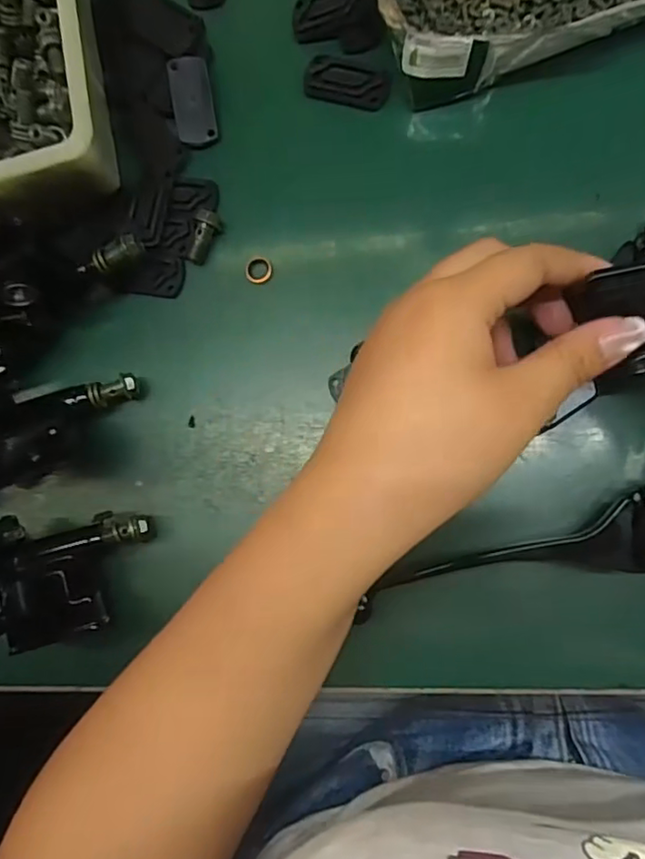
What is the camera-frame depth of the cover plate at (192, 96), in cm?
35.0
